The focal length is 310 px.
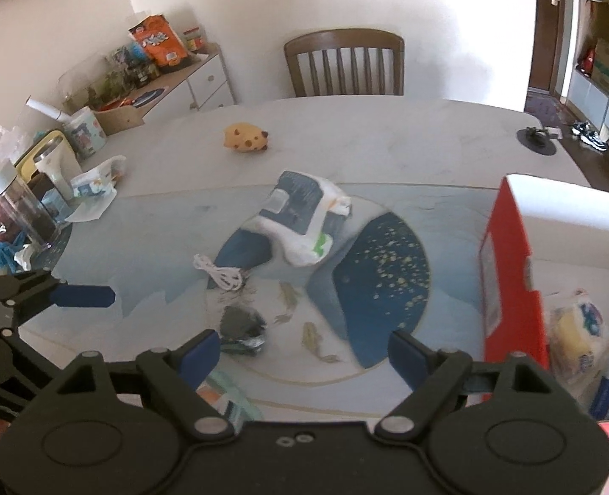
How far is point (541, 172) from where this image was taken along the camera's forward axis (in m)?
0.386

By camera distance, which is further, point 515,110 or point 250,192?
point 515,110

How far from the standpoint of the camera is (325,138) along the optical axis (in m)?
0.508

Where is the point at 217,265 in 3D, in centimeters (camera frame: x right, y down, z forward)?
(-10.4, 2.1, 36.9)

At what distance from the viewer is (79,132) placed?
25.98 inches

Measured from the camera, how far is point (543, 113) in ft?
6.104

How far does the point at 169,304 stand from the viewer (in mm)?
343

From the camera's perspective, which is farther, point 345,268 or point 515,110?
point 515,110

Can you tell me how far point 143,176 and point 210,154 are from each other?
146 mm

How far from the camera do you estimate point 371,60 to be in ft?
3.472

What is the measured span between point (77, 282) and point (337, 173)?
433 mm

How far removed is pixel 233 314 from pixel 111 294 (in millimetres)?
119

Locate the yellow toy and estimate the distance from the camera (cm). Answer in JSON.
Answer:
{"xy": [244, 136], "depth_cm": 49.1}

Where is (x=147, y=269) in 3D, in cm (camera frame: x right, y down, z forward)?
(-21.0, 2.8, 38.7)

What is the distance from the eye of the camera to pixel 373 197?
399mm

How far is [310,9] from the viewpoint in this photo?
0.949m

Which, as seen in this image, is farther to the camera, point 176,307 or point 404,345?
point 176,307

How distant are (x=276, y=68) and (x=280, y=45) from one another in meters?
0.112

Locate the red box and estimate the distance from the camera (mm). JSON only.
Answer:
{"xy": [510, 276], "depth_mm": 212}
